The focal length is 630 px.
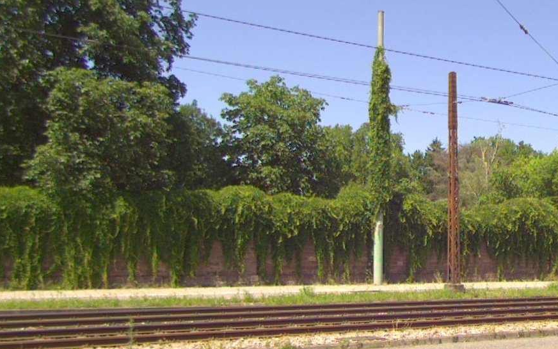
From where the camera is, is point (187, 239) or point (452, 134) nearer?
point (452, 134)

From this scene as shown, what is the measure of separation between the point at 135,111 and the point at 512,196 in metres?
16.5

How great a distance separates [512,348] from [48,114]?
62.6 ft

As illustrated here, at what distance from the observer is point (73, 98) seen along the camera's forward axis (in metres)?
23.3

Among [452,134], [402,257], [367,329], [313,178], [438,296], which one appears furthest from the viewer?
[313,178]

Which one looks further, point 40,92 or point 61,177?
point 40,92

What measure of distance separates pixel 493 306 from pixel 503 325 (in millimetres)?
3187

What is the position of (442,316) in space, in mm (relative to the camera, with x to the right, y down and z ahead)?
(3386, 2842, 12697)

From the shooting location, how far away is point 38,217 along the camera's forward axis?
20804 mm

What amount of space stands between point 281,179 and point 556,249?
522 inches

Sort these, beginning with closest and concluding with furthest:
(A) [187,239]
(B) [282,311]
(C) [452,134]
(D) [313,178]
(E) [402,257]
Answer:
1. (B) [282,311]
2. (C) [452,134]
3. (A) [187,239]
4. (E) [402,257]
5. (D) [313,178]

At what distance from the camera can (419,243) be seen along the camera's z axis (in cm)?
2536

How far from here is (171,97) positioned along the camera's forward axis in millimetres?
26532

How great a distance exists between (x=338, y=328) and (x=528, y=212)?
1847 cm

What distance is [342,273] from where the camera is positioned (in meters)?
24.2

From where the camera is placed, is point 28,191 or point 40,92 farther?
point 40,92

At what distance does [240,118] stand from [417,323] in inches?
639

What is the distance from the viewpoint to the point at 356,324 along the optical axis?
11972 mm

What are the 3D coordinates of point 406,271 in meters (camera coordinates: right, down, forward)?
(5.12, 3.74, 25.04)

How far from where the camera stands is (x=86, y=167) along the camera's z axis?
21.4m

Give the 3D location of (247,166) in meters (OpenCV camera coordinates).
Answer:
(-1.20, -0.28, 27.49)

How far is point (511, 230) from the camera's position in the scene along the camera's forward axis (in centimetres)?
2699

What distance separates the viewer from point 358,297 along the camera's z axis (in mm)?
17018
